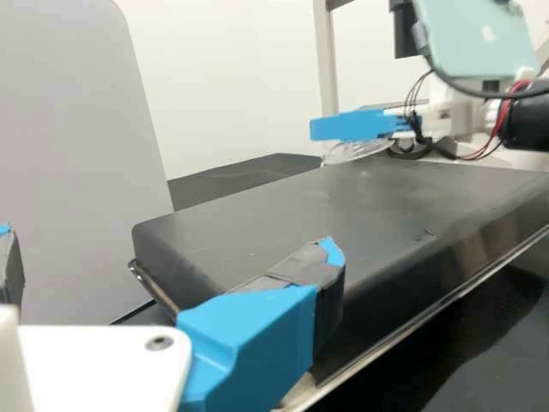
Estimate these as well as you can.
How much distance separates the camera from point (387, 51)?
1.017 m
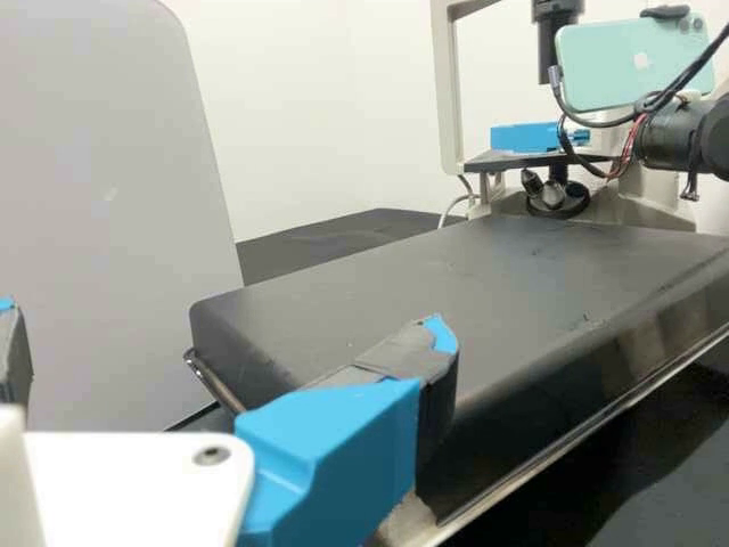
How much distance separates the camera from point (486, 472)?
0.226 m
